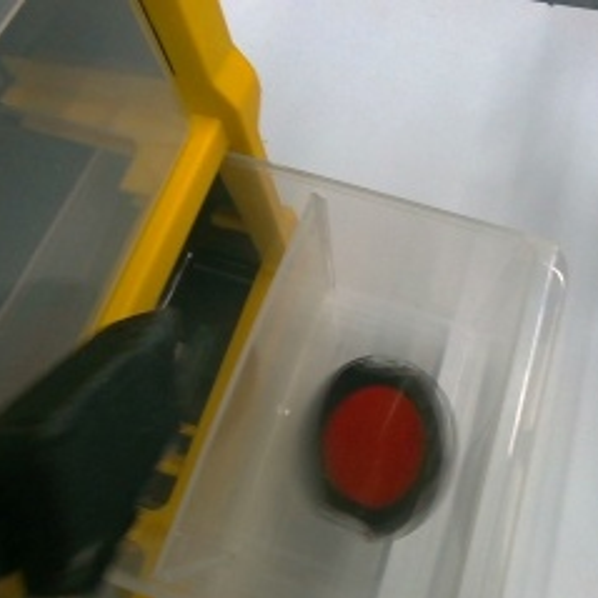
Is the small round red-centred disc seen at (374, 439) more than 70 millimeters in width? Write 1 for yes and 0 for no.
0
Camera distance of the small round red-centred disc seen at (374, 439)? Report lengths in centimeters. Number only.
20.6
